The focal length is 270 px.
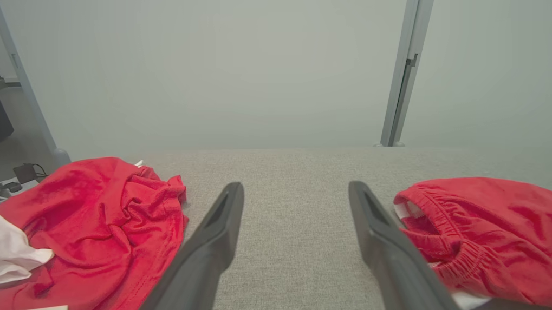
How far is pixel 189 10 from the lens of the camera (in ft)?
2.168

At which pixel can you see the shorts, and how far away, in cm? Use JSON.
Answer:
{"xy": [514, 234], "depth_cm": 21.4}

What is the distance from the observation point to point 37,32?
2.235 ft

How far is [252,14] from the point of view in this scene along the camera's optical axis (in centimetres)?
66.1

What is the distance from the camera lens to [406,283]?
2.30 inches

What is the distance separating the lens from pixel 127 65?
2.358 ft

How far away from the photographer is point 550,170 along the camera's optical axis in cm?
39.7

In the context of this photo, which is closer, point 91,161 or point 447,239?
point 447,239

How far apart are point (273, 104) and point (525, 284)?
661mm

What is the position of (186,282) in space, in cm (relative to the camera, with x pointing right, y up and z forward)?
(-2.2, -3.1, 6.5)

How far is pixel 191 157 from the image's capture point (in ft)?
1.593

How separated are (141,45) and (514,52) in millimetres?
994

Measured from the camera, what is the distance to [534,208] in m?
0.232

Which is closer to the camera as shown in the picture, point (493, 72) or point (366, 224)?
point (366, 224)

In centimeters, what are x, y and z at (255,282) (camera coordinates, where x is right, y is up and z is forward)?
(-1.8, -11.7, 24.0)

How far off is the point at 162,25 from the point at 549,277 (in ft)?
2.637

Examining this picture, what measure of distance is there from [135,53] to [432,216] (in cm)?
74.9

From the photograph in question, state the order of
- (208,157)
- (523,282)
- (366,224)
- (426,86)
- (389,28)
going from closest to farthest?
(366,224) < (523,282) < (208,157) < (389,28) < (426,86)
